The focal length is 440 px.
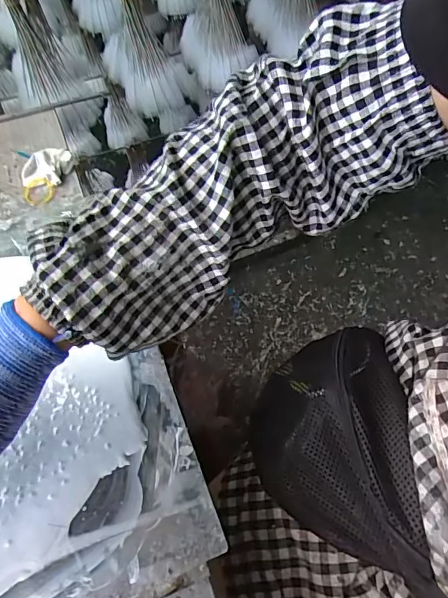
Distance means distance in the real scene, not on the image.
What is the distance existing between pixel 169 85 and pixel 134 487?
62.9 cm

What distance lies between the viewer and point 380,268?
122.6 cm

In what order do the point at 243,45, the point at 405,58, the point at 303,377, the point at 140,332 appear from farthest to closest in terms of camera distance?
the point at 243,45, the point at 303,377, the point at 140,332, the point at 405,58

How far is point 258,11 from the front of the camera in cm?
79.4

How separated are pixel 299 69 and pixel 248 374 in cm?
86.1

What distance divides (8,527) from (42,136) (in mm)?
397

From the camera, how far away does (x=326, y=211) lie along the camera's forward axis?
1.002 ft

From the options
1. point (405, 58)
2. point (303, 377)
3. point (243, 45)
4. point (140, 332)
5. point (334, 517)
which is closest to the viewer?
point (405, 58)

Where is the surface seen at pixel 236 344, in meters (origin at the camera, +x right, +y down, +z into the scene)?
(0.033, 0.116, 1.111)

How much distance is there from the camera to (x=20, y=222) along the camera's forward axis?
43.6 cm

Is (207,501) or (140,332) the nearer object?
(140,332)

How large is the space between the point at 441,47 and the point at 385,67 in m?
0.03

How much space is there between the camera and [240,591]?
1.252ft

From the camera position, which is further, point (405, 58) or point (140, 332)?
point (140, 332)

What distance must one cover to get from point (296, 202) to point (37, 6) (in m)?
0.56

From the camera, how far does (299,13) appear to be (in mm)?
737

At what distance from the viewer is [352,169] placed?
0.949 ft

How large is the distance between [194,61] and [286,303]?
0.62m

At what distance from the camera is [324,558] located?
0.36 metres

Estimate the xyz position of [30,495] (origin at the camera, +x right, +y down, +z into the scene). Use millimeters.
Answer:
(-137, 140, 315)

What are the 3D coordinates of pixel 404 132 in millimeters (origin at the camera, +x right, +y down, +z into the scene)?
(106, -98, 257)

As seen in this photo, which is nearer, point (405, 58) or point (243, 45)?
point (405, 58)

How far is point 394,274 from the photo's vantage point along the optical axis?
1.22 meters
